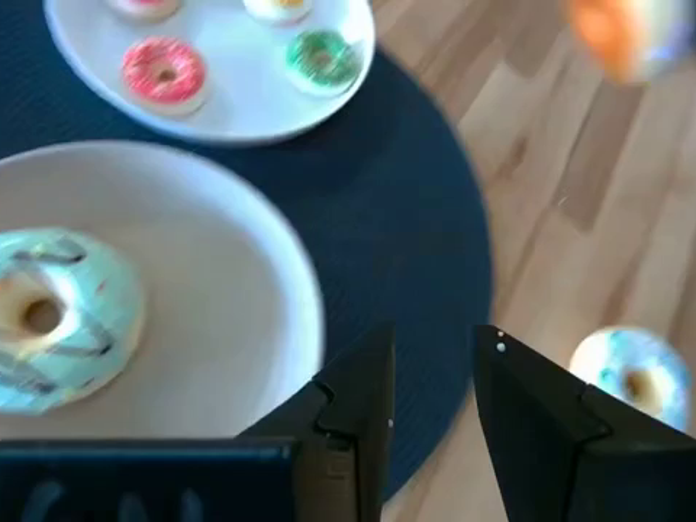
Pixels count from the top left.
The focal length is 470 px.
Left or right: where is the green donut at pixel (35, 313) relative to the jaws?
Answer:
Pretty sure it's left.
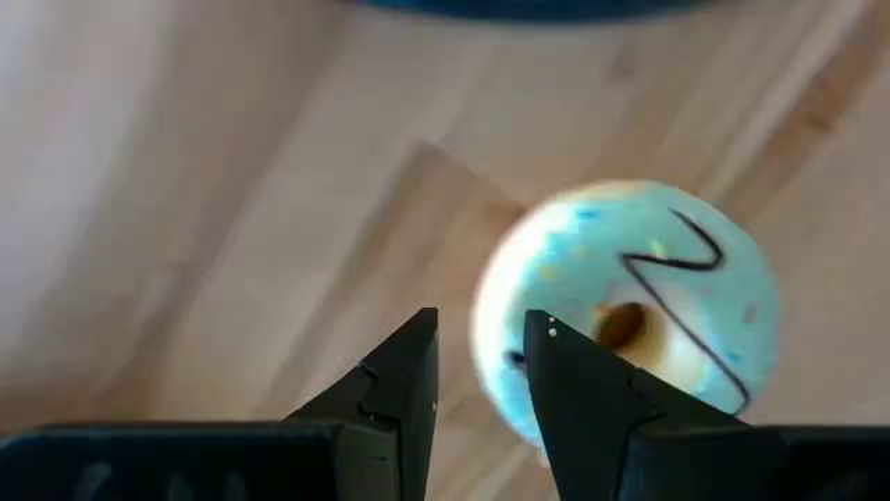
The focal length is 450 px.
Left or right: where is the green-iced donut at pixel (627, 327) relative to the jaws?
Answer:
Pretty sure it's right.
